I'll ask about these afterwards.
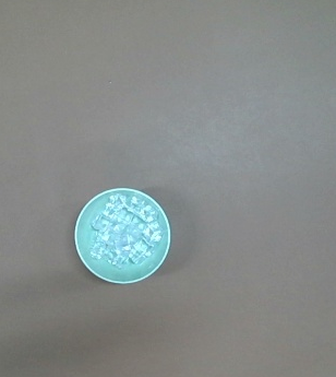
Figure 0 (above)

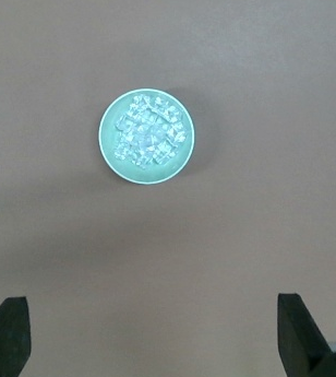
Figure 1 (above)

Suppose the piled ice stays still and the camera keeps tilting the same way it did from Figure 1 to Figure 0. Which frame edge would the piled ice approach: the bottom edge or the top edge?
the bottom edge

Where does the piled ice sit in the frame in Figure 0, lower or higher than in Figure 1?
lower

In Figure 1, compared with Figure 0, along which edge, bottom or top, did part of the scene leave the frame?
top

